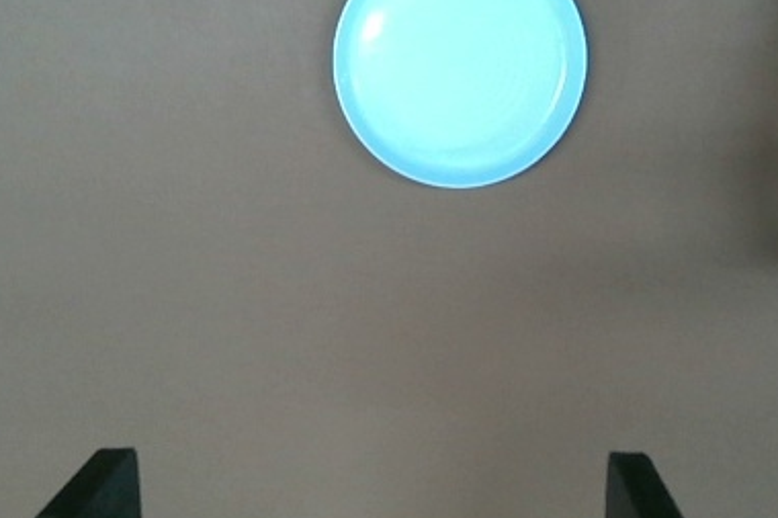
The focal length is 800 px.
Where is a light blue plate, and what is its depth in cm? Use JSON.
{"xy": [459, 44], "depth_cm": 59.0}
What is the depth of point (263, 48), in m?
0.605
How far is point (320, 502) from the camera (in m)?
0.666
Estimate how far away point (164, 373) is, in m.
0.652
